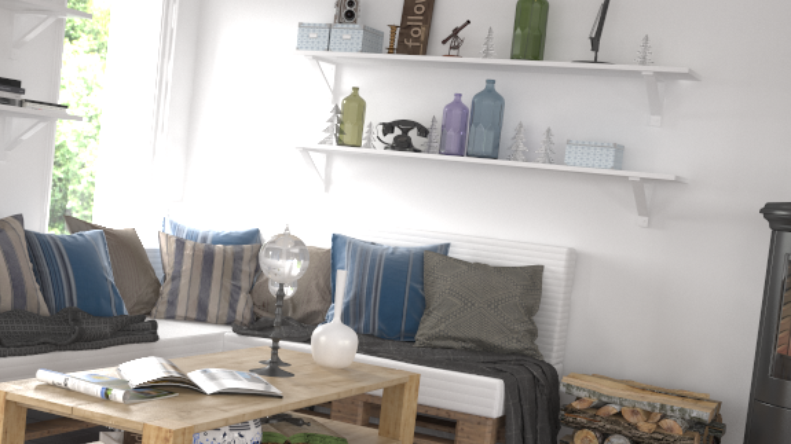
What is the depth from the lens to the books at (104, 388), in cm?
322.5
